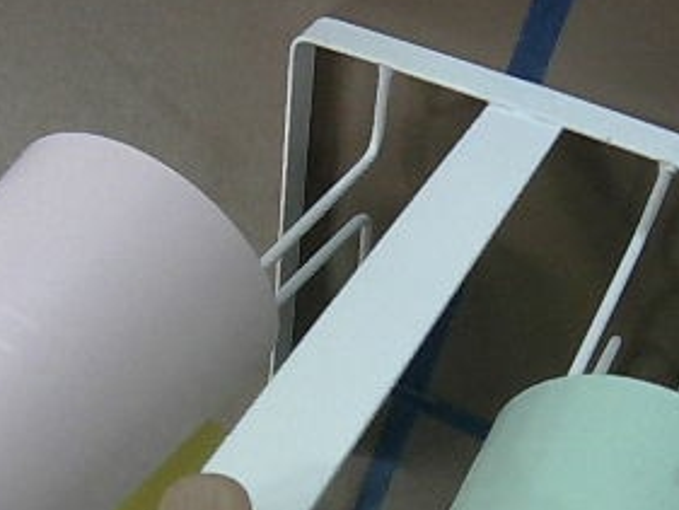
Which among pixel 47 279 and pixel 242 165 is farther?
pixel 242 165

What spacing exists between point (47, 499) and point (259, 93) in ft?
0.503

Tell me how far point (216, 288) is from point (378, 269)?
40mm

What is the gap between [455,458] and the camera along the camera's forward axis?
0.390m

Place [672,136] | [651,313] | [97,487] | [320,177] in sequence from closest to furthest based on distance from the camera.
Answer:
[97,487] < [672,136] < [651,313] < [320,177]

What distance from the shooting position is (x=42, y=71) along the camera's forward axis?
37.1 cm

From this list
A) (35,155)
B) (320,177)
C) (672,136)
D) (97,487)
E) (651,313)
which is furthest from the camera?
(320,177)

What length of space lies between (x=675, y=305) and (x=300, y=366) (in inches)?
5.84

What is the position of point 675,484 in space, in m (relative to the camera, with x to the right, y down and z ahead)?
(0.067, 0.045, 0.217)

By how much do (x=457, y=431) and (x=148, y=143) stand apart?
0.140 metres

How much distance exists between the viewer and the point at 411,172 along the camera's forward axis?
330 mm

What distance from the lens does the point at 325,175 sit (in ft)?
1.134

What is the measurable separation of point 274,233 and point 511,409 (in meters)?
0.135

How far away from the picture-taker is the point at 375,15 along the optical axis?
0.308m

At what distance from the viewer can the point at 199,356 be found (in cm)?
24.8

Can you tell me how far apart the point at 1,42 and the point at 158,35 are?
6.1 centimetres

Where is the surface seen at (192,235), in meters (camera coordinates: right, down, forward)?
(-0.032, -0.004, 0.249)

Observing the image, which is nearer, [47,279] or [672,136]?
[47,279]

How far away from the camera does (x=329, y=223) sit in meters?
0.355

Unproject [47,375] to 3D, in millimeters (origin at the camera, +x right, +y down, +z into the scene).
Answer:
(-58, 24, 225)

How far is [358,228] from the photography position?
324mm

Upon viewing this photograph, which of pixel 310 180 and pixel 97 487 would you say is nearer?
pixel 97 487

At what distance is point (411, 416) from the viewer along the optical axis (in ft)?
1.271
